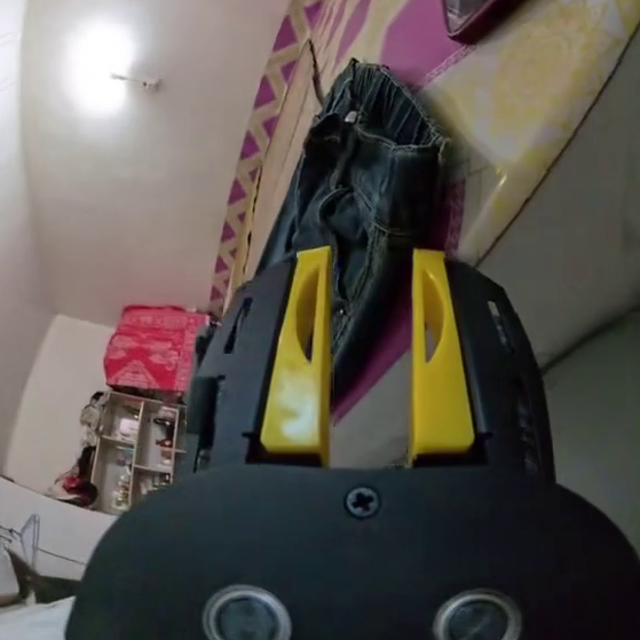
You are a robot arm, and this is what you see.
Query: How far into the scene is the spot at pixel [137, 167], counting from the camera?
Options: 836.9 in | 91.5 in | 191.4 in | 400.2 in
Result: 91.5 in
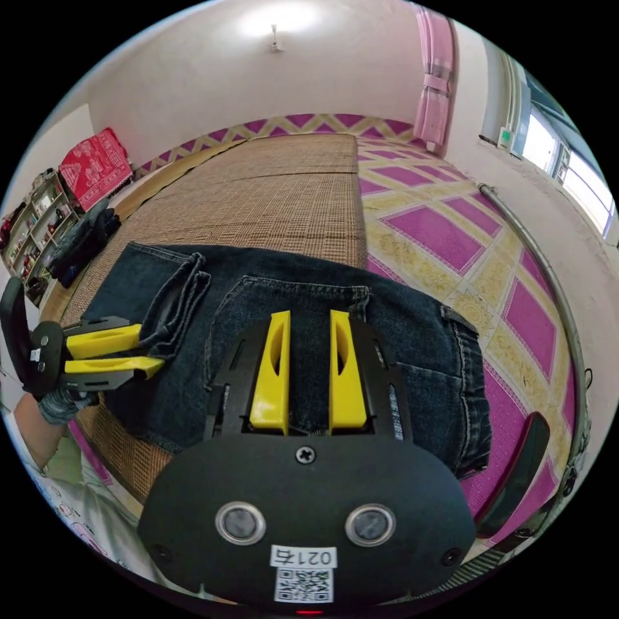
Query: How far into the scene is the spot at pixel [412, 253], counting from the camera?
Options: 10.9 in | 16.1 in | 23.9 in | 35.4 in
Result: 10.9 in
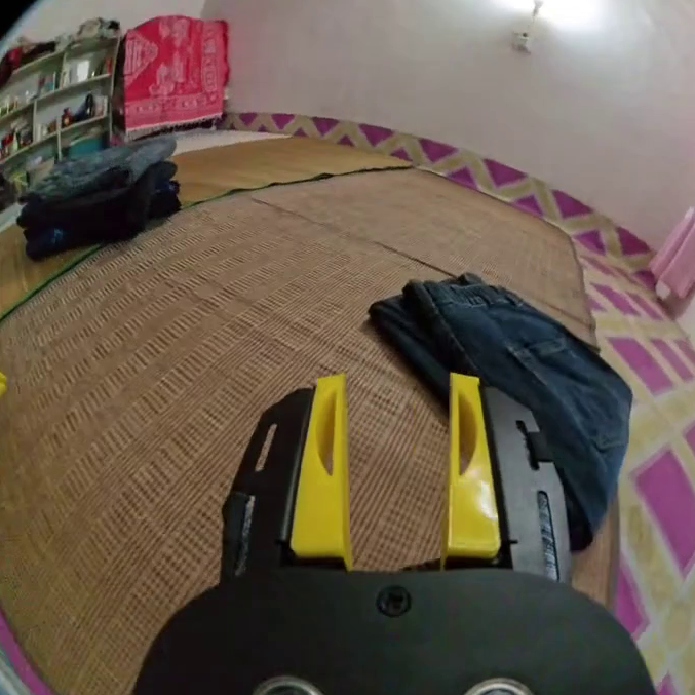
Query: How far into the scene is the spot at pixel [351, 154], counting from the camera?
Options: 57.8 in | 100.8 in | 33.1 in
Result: 57.8 in
